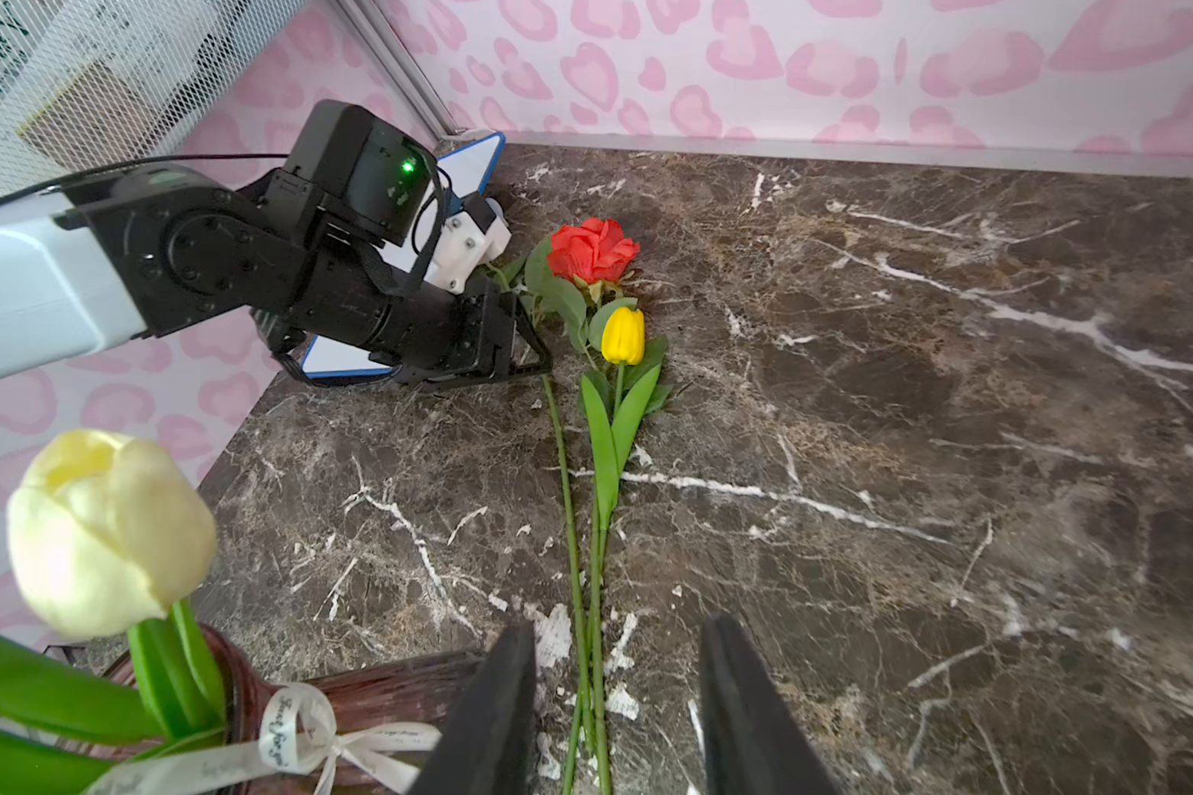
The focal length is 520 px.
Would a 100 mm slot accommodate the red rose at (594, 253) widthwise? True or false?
true
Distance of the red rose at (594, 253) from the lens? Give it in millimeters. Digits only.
448
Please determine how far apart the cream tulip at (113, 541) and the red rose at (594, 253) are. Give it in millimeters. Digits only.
371
